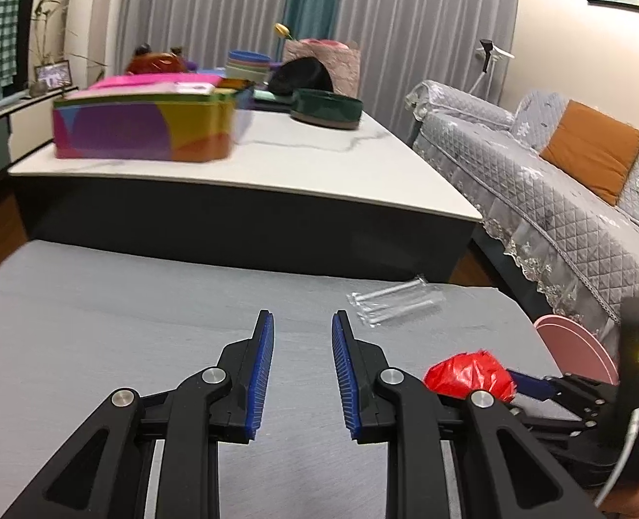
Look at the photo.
Q1. Can you tell if point column 49, row 195 is more than 12 cm away from the camera? Yes or no?
A1. yes

Q2. Please tell me the depth of point column 404, row 137 as seen from the camera. Use cm. Just the number.
A2. 209.2

Q3. I need to know if point column 191, row 4 is closer than 300 cm to the camera. Yes or no?
A3. yes

Q4. Determine whether point column 517, row 201 is positioned at a distance of less than 30 cm from the camera. Yes or no?
A4. no

